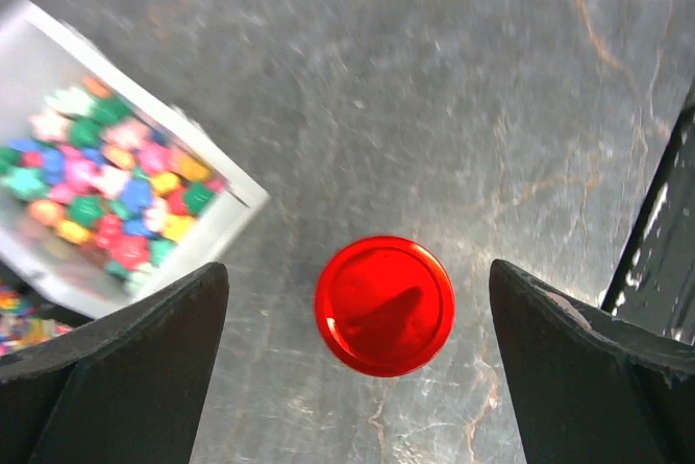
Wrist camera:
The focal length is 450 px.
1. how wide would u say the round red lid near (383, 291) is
~0.060 m
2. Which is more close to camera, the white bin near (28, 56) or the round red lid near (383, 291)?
The round red lid
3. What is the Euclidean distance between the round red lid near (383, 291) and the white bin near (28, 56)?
~0.274 m
